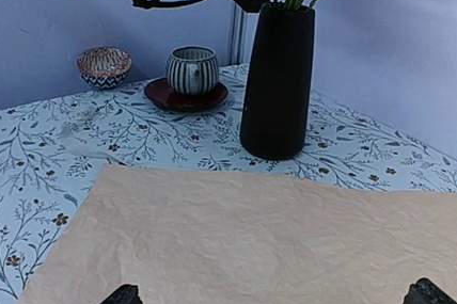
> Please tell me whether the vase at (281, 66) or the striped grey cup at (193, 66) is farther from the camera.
the striped grey cup
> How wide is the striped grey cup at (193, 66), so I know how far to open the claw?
approximately 9.5 centimeters
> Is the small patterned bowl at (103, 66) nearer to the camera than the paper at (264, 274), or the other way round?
the paper
